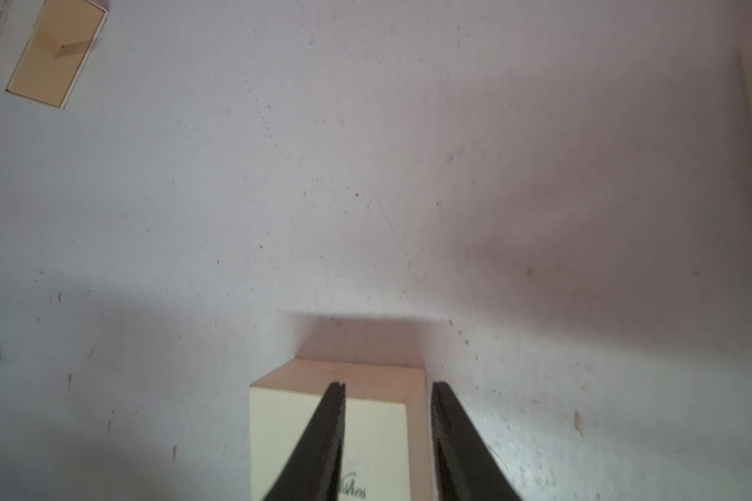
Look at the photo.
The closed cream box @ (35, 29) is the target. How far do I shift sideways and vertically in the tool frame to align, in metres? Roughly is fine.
Left 0.26 m, then up 0.11 m.
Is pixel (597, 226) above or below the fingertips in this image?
Above.
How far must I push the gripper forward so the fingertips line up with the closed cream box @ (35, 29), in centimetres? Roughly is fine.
20 cm.
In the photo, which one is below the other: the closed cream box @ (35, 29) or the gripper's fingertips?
The gripper's fingertips.
